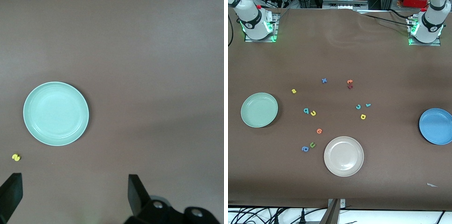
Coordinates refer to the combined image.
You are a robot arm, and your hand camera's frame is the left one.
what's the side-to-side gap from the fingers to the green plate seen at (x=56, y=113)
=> 9 centimetres left
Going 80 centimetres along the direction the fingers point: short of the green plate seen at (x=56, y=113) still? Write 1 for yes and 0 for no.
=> 0
